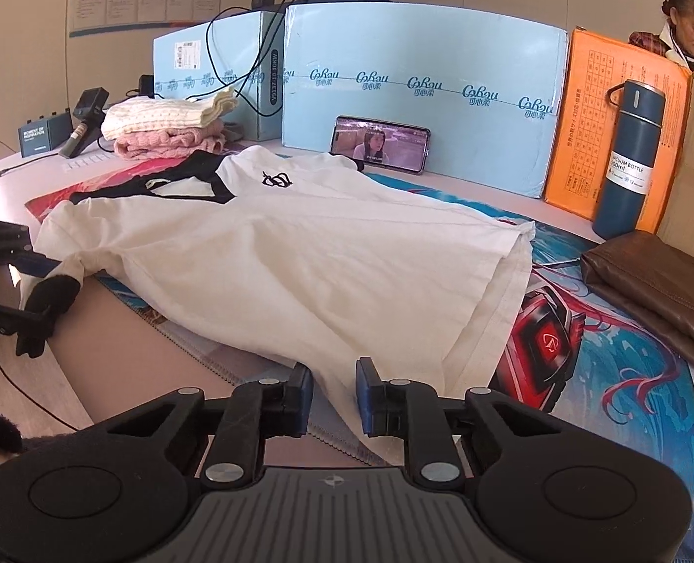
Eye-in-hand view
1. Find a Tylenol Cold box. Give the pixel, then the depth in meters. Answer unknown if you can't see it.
unknown
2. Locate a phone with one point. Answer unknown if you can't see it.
<380, 143>
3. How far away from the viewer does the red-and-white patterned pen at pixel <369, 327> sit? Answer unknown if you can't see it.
unknown
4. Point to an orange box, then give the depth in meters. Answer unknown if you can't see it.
<604, 123>, 0.409 m
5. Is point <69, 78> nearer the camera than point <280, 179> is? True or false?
false
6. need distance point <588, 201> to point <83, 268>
About 0.639 m.
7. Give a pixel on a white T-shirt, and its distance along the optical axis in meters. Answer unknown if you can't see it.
<294, 251>, 0.258 m
